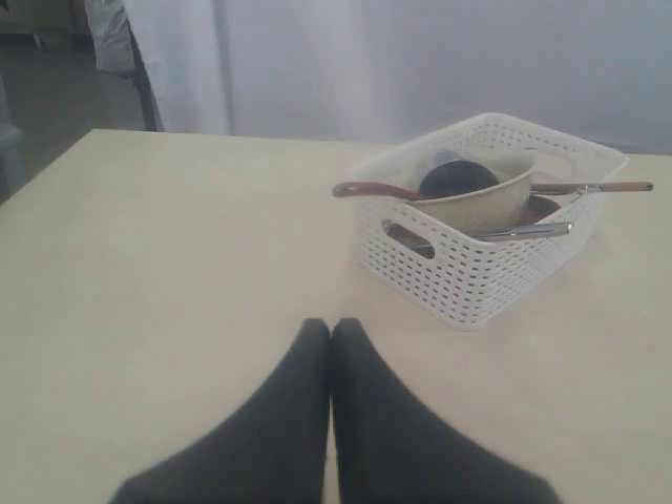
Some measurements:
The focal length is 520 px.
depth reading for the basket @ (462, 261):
0.358 meters
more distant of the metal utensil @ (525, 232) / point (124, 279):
point (124, 279)
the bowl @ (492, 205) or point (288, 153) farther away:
point (288, 153)
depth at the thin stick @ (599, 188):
0.395 meters
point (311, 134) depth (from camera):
0.966 meters
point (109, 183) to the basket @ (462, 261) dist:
0.426 meters
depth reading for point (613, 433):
0.331 meters
